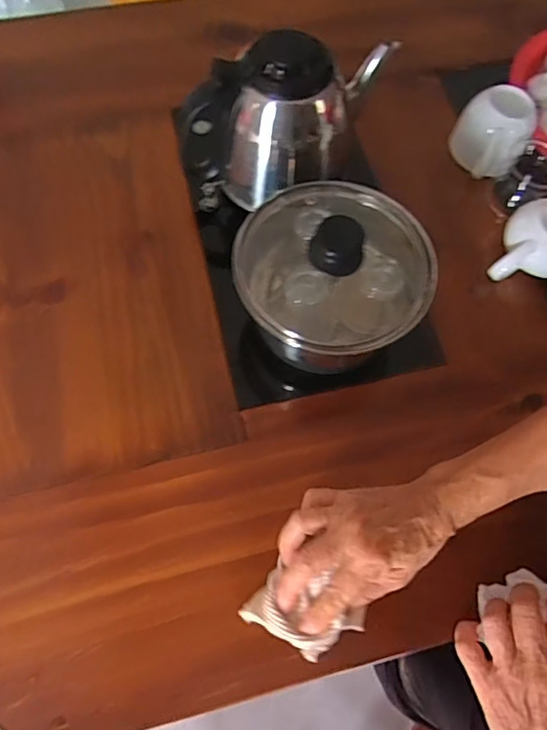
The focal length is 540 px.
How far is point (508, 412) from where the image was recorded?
0.49m

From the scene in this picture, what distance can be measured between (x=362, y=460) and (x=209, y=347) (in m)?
0.17

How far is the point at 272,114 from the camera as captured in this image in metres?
0.47

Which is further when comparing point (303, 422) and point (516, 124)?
point (516, 124)

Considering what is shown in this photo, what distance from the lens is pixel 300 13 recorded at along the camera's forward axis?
2.407 feet

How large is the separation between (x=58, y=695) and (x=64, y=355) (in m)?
0.27

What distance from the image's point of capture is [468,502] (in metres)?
0.39

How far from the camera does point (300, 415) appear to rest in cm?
48.0

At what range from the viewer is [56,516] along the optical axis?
0.44 meters

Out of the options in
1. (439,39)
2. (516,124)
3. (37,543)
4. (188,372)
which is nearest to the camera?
(37,543)

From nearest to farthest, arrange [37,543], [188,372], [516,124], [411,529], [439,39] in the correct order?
[411,529], [37,543], [188,372], [516,124], [439,39]

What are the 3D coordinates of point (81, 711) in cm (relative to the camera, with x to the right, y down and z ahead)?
(-13.8, 25.0, 39.1)

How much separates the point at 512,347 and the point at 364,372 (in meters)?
0.15

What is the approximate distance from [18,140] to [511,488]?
23.48 inches

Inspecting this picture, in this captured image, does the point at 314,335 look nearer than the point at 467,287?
Yes

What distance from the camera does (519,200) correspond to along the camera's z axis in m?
0.55

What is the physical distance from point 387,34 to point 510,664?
69.6 centimetres

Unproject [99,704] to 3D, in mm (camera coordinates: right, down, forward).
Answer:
(-126, 246, 392)

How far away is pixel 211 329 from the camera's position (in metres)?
0.51

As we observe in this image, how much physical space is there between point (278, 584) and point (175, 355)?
216mm

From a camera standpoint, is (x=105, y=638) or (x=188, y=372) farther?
(x=188, y=372)

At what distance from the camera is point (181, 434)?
471 mm

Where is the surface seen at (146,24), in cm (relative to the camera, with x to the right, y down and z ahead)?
(-15.0, -40.1, 63.8)
